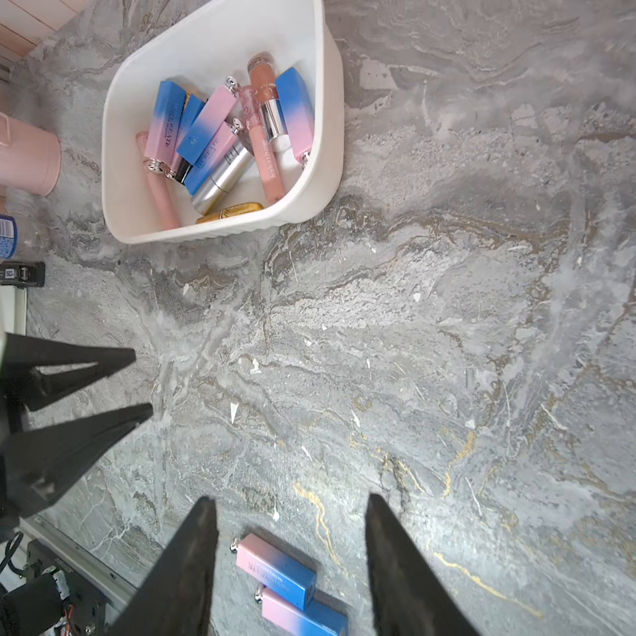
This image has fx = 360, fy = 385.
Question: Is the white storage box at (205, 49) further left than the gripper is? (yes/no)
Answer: yes

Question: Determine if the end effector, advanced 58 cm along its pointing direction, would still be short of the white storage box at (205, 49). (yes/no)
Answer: no

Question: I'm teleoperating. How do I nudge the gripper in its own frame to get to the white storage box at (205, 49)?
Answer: left 8.4 cm; up 14.5 cm; forward 33.1 cm

